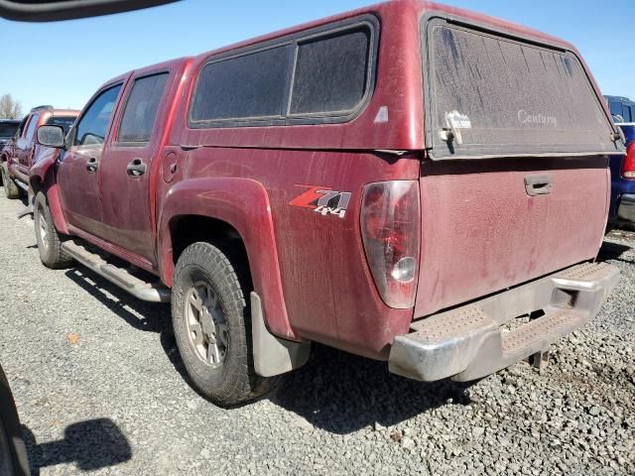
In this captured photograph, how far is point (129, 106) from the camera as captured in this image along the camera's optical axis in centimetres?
424

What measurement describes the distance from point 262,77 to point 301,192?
90 centimetres

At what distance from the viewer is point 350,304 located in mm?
2229

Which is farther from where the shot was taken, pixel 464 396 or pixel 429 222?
pixel 464 396

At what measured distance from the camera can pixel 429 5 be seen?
227cm

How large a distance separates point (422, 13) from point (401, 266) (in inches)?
42.7

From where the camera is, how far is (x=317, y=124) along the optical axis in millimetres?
2406

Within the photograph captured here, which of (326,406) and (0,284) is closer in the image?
(326,406)

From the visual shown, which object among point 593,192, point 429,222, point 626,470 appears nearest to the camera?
point 429,222

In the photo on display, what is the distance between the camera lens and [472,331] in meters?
2.19

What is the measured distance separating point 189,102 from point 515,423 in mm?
2831

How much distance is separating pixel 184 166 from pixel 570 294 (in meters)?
2.41

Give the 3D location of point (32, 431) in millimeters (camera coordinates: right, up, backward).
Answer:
(-1547, -1052, -2836)

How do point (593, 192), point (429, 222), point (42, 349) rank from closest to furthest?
point (429, 222) < point (593, 192) < point (42, 349)

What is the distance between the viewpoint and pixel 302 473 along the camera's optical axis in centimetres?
254

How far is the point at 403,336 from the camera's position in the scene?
2.14 metres

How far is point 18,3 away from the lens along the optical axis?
113cm

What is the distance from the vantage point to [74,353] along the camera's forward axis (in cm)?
383

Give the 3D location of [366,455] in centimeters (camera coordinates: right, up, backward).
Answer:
(25, -111, -267)

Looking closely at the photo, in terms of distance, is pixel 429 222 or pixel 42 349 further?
pixel 42 349

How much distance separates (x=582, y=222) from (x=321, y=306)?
5.73 feet

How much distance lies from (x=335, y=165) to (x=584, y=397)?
2.17m

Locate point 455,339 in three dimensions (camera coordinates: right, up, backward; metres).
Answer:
(0.56, -0.41, -2.11)
